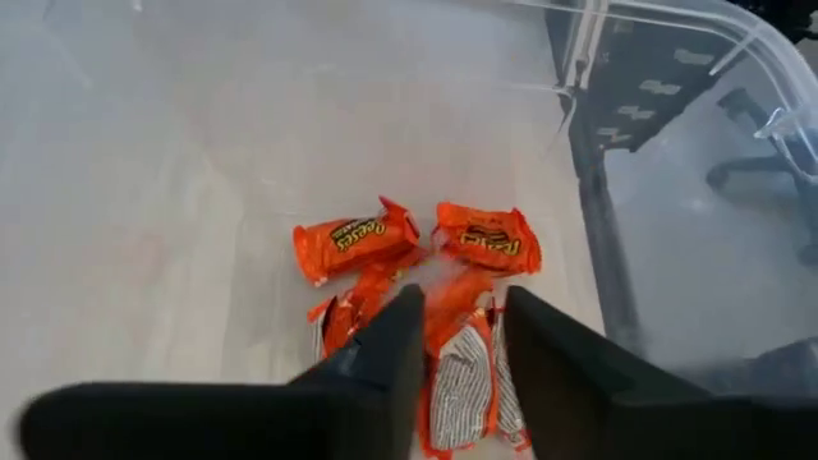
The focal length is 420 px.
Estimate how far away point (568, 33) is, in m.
0.36
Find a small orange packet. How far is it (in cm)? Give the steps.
Position in the image: (345, 243)
Opposite edges: (298, 259), (410, 216)
Size in pixels = √((410 − 298)² + (259 − 216)²) = 120 px
Actual size ≈ 6.9 cm
Depth = focal length × actual size ÷ size in pixels = 420 × 6.9 ÷ 120 = 24.1 cm
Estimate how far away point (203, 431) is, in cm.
3.5
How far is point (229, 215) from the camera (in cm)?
24.3
